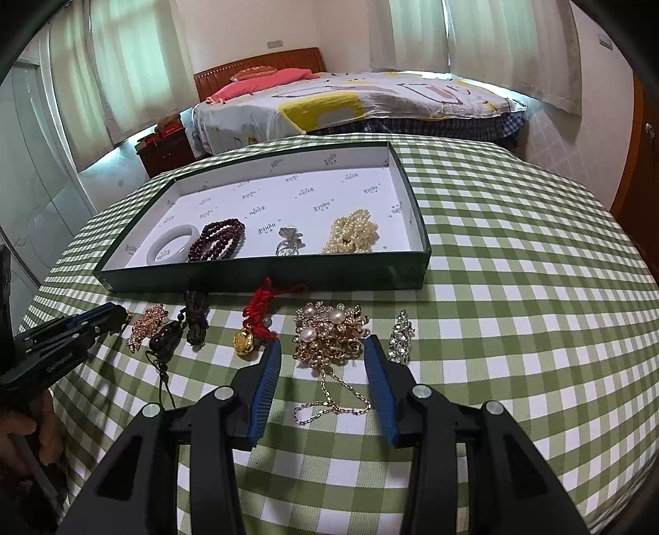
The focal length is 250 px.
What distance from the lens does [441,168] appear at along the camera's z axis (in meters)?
0.287

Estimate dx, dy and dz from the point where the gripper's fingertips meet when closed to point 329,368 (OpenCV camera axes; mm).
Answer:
(4, 13, 10)

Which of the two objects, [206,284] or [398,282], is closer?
[398,282]

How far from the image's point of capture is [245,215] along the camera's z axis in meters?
0.263

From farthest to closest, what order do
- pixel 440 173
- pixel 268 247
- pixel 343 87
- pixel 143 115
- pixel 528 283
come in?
pixel 143 115 → pixel 343 87 → pixel 440 173 → pixel 268 247 → pixel 528 283

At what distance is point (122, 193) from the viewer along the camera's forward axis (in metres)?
1.834

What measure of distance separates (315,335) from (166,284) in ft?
0.473

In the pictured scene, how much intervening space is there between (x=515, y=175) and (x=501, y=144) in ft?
3.865

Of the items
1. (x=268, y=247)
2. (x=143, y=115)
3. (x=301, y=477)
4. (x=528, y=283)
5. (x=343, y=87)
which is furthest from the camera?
(x=143, y=115)

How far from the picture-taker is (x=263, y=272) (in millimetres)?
165

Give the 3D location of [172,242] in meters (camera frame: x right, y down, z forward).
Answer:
(-0.175, -0.048, 0.258)

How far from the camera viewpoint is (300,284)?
171 millimetres

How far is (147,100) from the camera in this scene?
1402 millimetres

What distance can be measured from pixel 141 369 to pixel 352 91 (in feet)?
2.323

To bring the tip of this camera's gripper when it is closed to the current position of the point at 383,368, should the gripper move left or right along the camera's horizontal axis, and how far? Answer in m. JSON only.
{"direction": "right", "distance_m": 0.023}

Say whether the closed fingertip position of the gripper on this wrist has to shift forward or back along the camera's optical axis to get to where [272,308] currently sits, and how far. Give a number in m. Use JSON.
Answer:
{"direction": "forward", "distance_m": 0.045}

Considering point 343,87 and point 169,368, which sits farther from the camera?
point 343,87

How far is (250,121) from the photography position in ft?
2.000

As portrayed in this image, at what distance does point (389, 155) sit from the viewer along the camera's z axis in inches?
10.85

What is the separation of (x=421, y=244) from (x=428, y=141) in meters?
0.395

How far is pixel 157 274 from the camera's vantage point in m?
0.180

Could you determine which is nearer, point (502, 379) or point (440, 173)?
point (502, 379)

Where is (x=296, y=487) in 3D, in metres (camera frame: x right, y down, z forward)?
(-0.012, 0.102, 0.095)

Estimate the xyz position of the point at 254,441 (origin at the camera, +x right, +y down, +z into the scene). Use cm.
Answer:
(-2.0, 4.7, 6.3)

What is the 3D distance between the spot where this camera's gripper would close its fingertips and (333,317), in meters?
0.024

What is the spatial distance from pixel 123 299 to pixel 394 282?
0.874 feet

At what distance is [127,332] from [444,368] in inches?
10.01
